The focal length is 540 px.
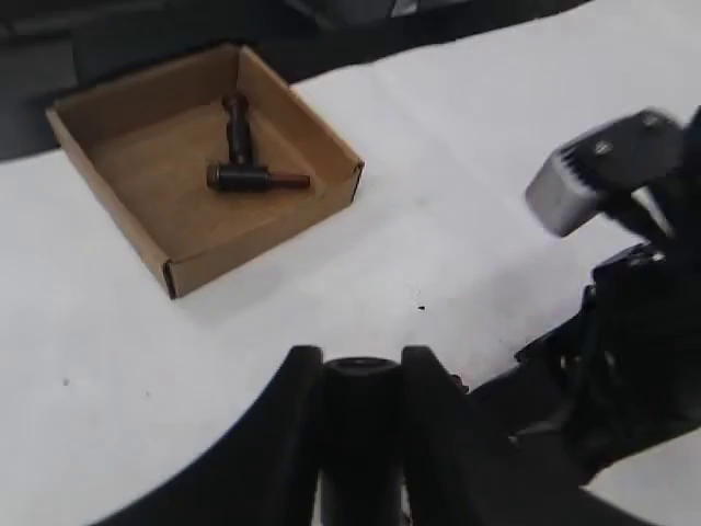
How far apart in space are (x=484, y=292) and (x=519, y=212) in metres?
0.085

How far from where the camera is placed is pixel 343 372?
105 mm

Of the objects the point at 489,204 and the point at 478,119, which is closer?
the point at 489,204

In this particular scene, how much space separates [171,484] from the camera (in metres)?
0.067

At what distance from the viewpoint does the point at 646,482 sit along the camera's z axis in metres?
0.309

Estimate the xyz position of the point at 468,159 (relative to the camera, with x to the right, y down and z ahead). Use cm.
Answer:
(9.7, -6.6, 44.9)

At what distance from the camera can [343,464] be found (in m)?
0.104

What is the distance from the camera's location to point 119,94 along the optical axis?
391 mm

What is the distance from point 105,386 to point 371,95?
1.034 ft

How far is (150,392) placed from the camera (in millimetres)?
301

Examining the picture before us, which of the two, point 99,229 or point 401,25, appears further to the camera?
point 401,25

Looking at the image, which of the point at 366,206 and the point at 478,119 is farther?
the point at 478,119

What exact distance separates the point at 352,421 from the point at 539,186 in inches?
5.00

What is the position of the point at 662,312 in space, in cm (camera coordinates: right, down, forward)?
(11.2, 2.6, 19.6)

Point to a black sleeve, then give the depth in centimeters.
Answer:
(359, 429), 10.3 centimeters

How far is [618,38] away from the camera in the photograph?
59.1cm

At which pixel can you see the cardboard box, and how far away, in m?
(263,236), 0.349 m

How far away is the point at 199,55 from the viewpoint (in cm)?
42.0

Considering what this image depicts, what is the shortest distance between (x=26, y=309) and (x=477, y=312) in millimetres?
277
